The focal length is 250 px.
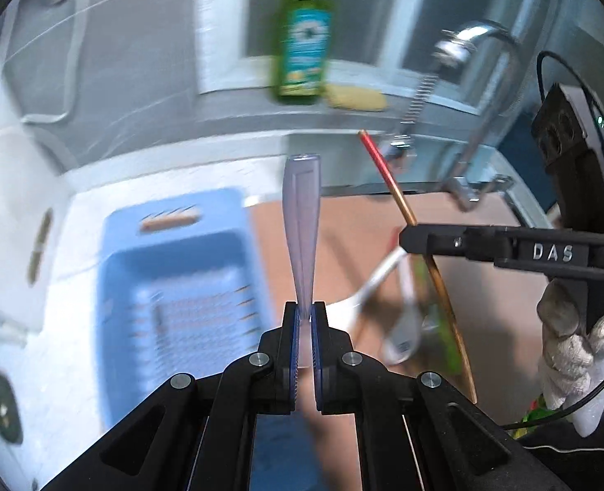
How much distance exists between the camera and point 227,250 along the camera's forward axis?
0.281 meters

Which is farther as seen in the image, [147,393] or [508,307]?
[508,307]

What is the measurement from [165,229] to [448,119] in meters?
0.651

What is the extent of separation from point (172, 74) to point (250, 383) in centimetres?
39.2

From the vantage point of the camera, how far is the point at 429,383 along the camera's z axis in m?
0.061

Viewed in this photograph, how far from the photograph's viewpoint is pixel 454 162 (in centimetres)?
38.1

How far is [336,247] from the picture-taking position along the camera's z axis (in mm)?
323

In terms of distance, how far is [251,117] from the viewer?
1.247 ft

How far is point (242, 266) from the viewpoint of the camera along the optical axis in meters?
0.298

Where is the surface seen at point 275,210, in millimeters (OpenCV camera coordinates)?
(-37, -48, 349)

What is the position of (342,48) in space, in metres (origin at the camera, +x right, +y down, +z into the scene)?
(0.083, -0.409, 0.404)

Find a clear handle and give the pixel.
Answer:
[302,225]

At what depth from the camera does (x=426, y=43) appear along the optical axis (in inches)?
16.33

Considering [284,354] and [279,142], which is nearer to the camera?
[284,354]

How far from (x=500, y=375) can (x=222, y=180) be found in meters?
0.529

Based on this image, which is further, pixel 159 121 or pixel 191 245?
pixel 159 121

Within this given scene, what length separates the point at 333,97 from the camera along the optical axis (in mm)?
405

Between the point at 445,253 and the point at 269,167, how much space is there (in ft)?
1.181
